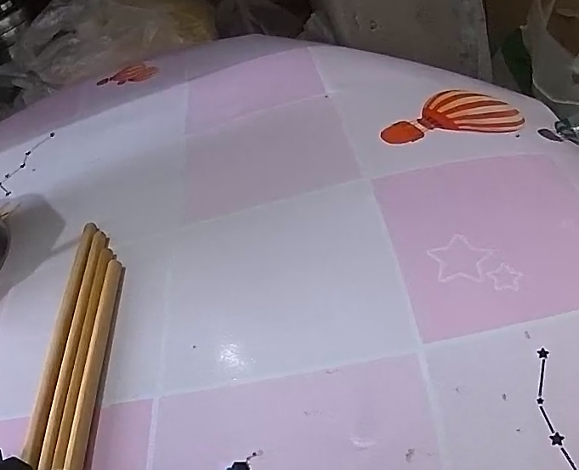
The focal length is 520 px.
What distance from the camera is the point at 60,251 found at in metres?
0.276

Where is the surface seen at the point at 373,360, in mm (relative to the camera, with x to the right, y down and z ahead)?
(30, 42, 178)

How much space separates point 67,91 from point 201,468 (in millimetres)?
416

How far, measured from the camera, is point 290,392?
0.577 ft

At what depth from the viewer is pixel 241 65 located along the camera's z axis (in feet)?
1.310

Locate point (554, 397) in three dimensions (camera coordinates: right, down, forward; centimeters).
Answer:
(9.1, 4.6, 15.2)

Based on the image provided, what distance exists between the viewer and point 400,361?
176 millimetres

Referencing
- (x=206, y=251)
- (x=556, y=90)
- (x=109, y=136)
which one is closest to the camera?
(x=206, y=251)

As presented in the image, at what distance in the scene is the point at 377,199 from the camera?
0.790ft

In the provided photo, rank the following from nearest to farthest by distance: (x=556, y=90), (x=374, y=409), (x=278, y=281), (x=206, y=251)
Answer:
(x=374, y=409) < (x=278, y=281) < (x=206, y=251) < (x=556, y=90)

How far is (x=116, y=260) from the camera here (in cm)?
24.8

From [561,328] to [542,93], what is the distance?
456 mm

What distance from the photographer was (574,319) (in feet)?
0.563

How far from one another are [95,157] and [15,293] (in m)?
0.127

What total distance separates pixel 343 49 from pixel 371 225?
0.683ft

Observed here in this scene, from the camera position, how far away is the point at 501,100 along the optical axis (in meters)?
0.300

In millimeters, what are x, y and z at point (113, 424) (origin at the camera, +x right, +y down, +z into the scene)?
(-66, 71, 180)

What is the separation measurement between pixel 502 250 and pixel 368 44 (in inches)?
11.25

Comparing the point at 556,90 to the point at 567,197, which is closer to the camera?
the point at 567,197

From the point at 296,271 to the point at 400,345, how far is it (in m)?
0.058

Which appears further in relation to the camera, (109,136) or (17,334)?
(109,136)

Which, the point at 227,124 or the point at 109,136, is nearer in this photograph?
the point at 227,124

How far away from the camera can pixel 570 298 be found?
0.584ft
